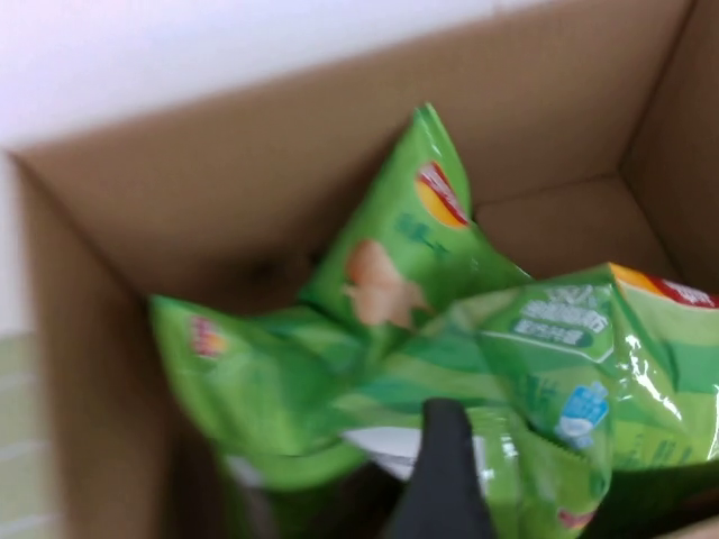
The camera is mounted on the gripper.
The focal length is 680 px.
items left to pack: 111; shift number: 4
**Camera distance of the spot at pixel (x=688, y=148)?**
roughly 33.8 cm

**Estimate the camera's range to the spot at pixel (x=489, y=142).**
roughly 34.4 cm

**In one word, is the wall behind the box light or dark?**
Light

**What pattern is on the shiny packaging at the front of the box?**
light and dark green stripes

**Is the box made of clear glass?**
No, it's cardboard.

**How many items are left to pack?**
There are 111 items left to pack.

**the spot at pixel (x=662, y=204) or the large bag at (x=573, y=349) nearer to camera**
the large bag at (x=573, y=349)

